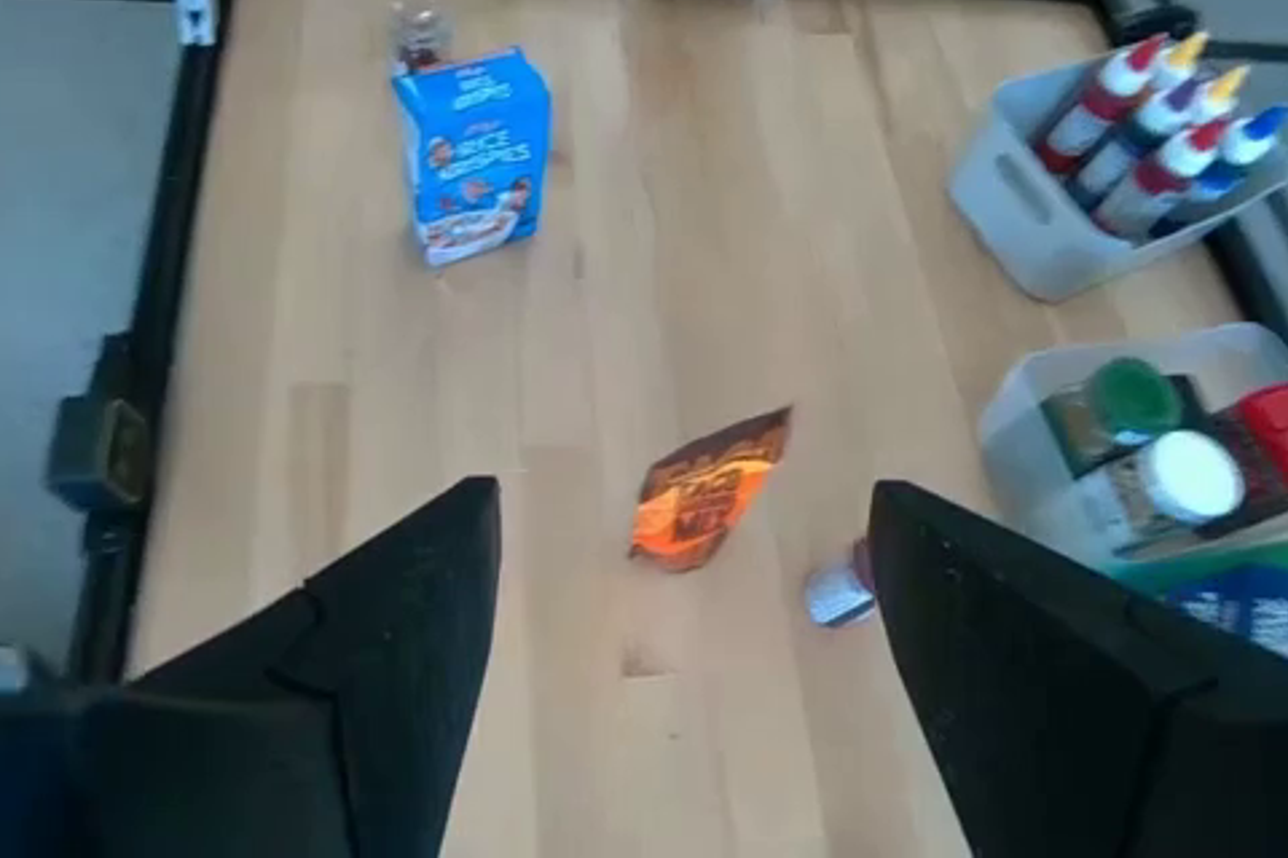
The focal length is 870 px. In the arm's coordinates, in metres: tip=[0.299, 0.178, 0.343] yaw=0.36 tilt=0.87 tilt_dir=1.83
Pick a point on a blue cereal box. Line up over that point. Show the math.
Blue cereal box: pixel (476, 103)
Where the gripper would land: (545, 760)
Offset right in the image ≈ -0.055 m
Offset up in the image ≈ 0.297 m
Image right, in the arm's axes = (cos(yaw), sin(yaw)) = (cos(0.36), sin(0.36)) = (0.936, 0.352)
Image up, in the arm's axes = (-sin(yaw), cos(yaw)) = (-0.352, 0.936)
Move = offset right × image right + offset up × image up = -0.055 × (0.936, 0.352) + 0.297 × (-0.352, 0.936) = (-0.156, 0.259) m
New position = tip + move = (0.299, 0.178) + (-0.156, 0.259) = (0.143, 0.437) m
Distance to move = √((-0.156)² + 0.259²) = 0.302 m
Lined up already (within 0.02 m)? 0.302 ≥ 0.02, so no
